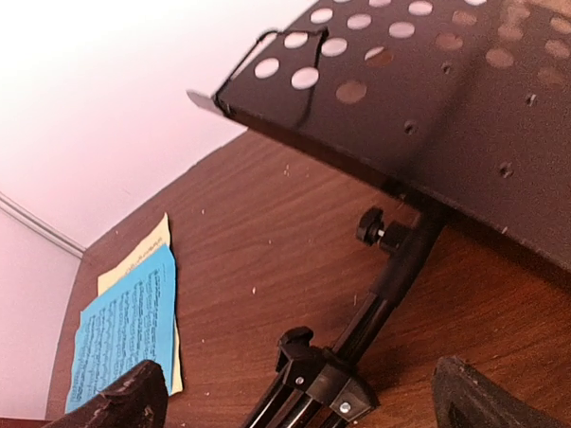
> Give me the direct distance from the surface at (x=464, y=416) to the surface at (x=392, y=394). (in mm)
126 millimetres.
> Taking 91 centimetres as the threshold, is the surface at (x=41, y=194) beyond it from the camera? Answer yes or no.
No.
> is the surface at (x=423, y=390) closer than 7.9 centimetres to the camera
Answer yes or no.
No.
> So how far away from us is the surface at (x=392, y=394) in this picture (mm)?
182 millimetres.
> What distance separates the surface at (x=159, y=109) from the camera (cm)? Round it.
48 centimetres.
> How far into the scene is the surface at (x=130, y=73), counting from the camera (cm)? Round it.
43 centimetres.
